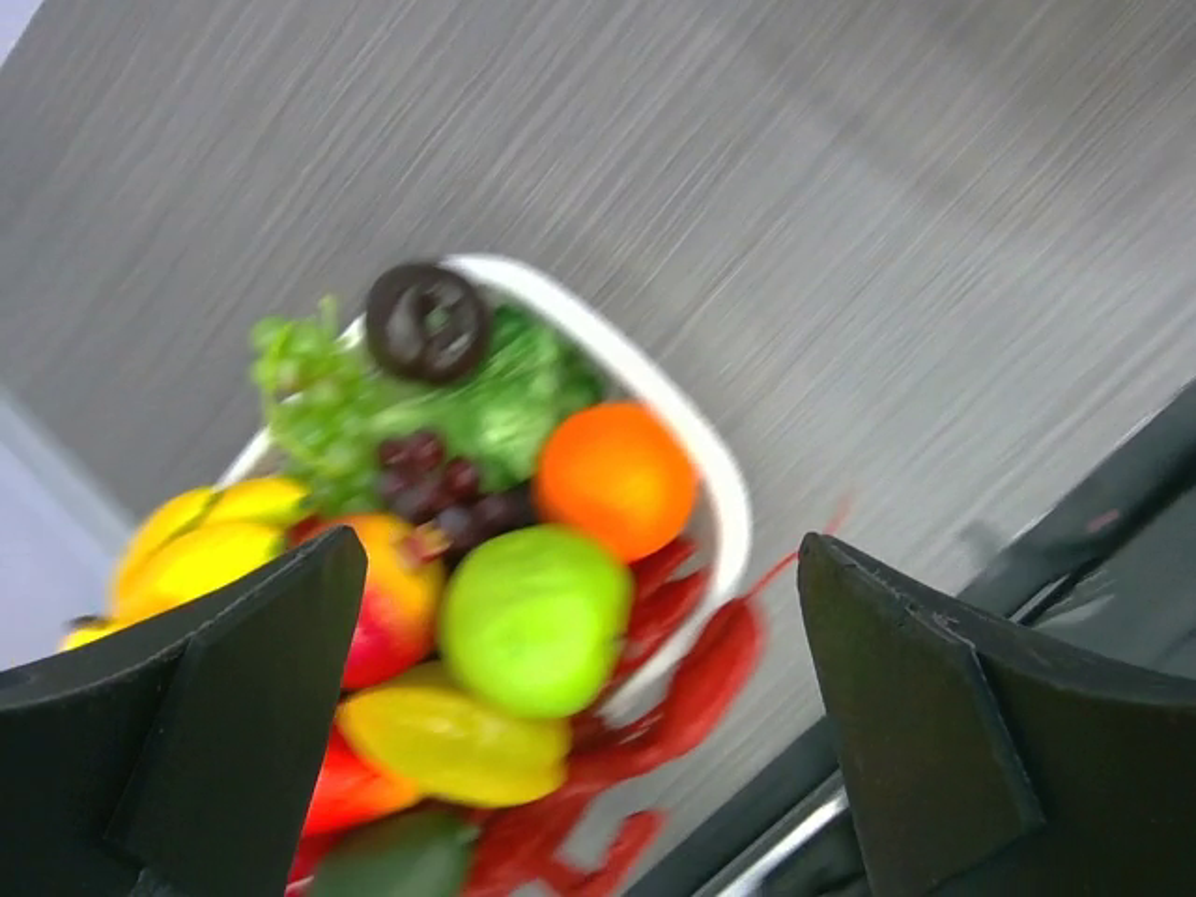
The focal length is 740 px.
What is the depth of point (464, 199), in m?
0.46
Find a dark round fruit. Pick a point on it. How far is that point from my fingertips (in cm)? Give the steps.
Where the fingertips would meet: pixel (583, 542), depth: about 14.9 cm
Dark round fruit: pixel (430, 326), depth: about 33.3 cm
Ahead = object depth - fingertip depth = 33.3 - 14.9 = 18.4 cm
Right of the fingertips: about -7.3 cm
Down from the fingertips: about -7.6 cm
Distance = sqrt(ahead^2 + right^2 + down^2) = sqrt(18.4^2 + (-7.3)^2 + (-7.6)^2) = 21.2 cm
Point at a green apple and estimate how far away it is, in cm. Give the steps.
Location: (537, 602)
Edge pixels: (503, 708), (563, 527)
Apparent size = sqrt((563 - 503)^2 + (708 - 527)^2) = 191 px
Actual size: about 7.6 cm
Distance from the camera = focal length * actual size / apparent size = 740 * 7.6 / 191 = 29.4 cm
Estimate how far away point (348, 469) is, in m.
0.35
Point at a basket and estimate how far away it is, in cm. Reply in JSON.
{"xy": [720, 527], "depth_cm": 36.2}
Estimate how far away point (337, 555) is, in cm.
13.3
